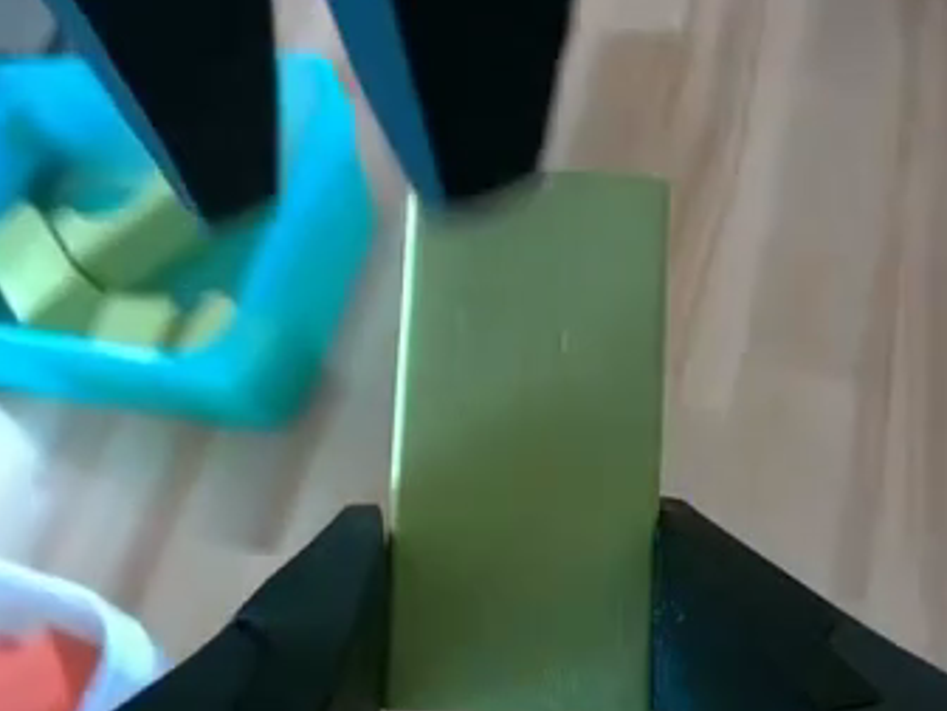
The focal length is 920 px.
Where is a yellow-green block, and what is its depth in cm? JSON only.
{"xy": [525, 455], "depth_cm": 9.7}
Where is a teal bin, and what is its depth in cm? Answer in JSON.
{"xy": [23, 122], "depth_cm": 39.7}
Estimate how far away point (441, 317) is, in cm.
9.8
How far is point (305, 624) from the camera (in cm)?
7.5
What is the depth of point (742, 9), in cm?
36.2
